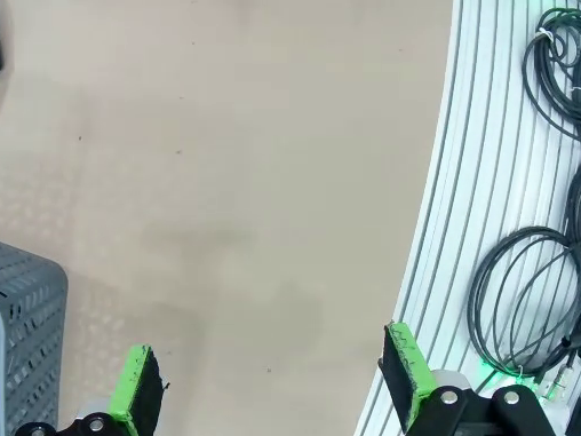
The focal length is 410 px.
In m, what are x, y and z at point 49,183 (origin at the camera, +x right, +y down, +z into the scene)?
(-0.198, -0.028, 0.300)

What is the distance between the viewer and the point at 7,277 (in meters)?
0.229

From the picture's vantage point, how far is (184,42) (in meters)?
0.304

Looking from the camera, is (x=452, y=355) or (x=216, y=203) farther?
(x=452, y=355)

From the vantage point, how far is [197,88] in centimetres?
31.0

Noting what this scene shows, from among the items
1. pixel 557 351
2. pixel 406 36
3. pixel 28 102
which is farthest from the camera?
pixel 557 351

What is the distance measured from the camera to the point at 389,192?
1.113ft

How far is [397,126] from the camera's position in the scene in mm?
335

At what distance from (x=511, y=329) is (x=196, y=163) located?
1.637 ft

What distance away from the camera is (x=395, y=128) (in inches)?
13.18

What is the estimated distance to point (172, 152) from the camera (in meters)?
0.312

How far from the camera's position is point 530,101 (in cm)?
50.6

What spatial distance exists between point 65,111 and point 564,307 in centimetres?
70.9

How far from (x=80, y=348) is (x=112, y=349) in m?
0.030

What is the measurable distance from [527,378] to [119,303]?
0.580 meters

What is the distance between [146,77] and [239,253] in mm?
161

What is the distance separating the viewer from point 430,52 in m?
0.333

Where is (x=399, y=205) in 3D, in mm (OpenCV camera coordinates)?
(93, -11, 342)

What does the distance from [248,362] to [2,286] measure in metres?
0.207

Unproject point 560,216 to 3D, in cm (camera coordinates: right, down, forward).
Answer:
(40.9, -0.1, 53.1)

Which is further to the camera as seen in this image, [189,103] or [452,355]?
[452,355]

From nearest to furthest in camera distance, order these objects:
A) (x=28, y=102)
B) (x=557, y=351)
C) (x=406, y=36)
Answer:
(x=28, y=102) → (x=406, y=36) → (x=557, y=351)

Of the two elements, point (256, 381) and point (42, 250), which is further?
point (256, 381)
